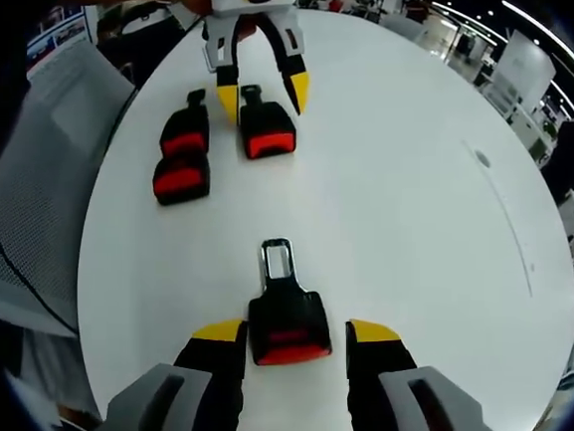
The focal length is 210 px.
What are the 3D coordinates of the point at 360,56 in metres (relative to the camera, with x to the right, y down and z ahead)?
(0.191, -0.418, 0.412)

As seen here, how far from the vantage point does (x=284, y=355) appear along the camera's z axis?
0.10 meters

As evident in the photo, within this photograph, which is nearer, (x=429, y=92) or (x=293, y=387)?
(x=293, y=387)

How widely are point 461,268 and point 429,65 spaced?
2.728 feet

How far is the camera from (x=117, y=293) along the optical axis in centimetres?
13.7

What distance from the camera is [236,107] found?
0.20m

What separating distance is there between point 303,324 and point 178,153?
0.18 m

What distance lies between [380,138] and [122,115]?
0.42 meters

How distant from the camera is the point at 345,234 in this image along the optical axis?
177mm

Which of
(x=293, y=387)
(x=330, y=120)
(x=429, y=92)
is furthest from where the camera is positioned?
(x=429, y=92)

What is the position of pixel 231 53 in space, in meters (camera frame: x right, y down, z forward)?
(-0.056, -0.164, 0.162)

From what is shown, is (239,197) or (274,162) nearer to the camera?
(239,197)

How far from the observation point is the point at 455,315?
142mm

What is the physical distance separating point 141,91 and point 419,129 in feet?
1.71

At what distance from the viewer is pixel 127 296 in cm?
13.7

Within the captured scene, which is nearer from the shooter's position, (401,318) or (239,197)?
(401,318)

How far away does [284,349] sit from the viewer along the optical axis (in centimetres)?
10.6

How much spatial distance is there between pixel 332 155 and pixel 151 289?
0.22 m

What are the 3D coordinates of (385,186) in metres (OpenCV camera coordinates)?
(0.104, -0.031, 0.205)

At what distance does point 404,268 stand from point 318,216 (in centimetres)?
9.2

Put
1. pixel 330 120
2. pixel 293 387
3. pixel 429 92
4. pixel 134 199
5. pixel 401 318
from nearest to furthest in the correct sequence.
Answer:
pixel 293 387 < pixel 401 318 < pixel 134 199 < pixel 330 120 < pixel 429 92

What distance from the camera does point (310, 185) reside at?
19.9cm

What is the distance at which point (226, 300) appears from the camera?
0.480 feet
